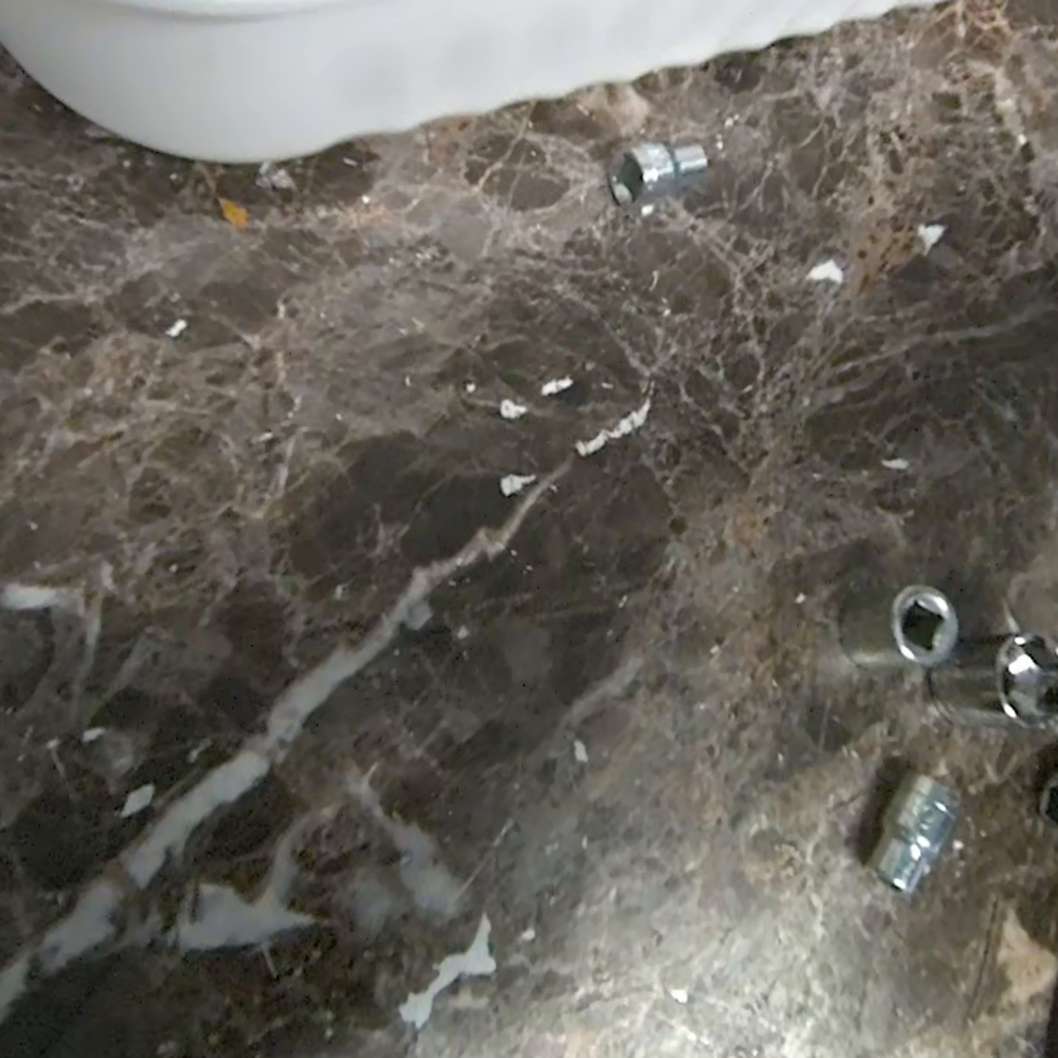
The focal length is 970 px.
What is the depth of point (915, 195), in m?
0.214
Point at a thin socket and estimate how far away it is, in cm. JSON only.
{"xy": [919, 815], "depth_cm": 17.4}
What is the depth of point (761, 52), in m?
0.210
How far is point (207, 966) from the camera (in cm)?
14.4
